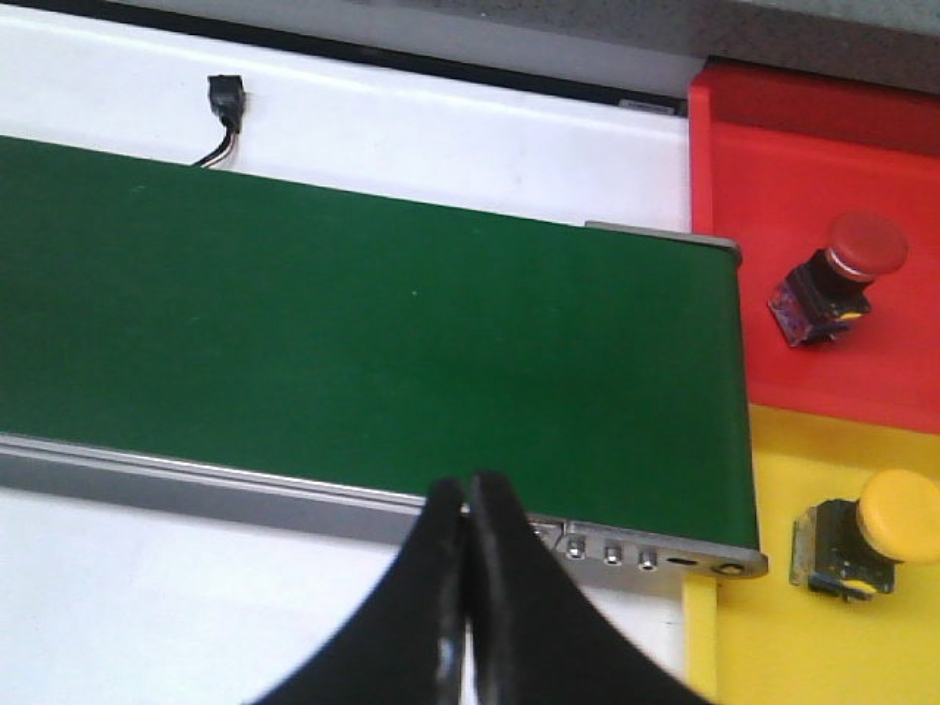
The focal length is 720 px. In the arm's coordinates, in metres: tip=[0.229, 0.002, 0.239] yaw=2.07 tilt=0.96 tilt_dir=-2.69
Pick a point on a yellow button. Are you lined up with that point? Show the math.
Yellow button: pixel (899, 503)
Going straight down, the gripper lands at: (458, 694)
Error right in the image ≈ 0.173 m
Error up in the image ≈ 0.066 m
Image right, in the arm's axes = (cos(yaw), sin(yaw)) = (cos(2.07), sin(2.07)) = (-0.479, 0.878)
Image up, in the arm's axes = (-sin(yaw), cos(yaw)) = (-0.878, -0.479)
Move = error right × image right + error up × image up = 0.173 × (-0.479, 0.878) + 0.066 × (-0.878, -0.479) = (-0.141, 0.120) m
Target = tip + move = (0.229, 0.002) + (-0.141, 0.120) = (0.088, 0.122) m
Length of the move = √((-0.141)² + 0.120²) = 0.185 m
Lined up (within 0.02 m)? 0.185 ≥ 0.02, so no
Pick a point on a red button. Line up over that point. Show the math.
Red button: pixel (870, 243)
Going straight down, the gripper lands at: (458, 694)
Error right in the image ≈ 0.202 m
Error up in the image ≈ 0.197 m
Image right, in the arm's axes = (cos(yaw), sin(yaw)) = (cos(2.07), sin(2.07)) = (-0.479, 0.878)
Image up, in the arm's axes = (-sin(yaw), cos(yaw)) = (-0.878, -0.479)
Move = error right × image right + error up × image up = 0.202 × (-0.479, 0.878) + 0.197 × (-0.878, -0.479) = (-0.270, 0.083) m
Target = tip + move = (0.229, 0.002) + (-0.270, 0.083) = (-0.041, 0.085) m
Length of the move = √((-0.270)² + 0.083²) = 0.282 m
Lined up to begin with (within 0.02 m)? 0.282 ≥ 0.02, so no
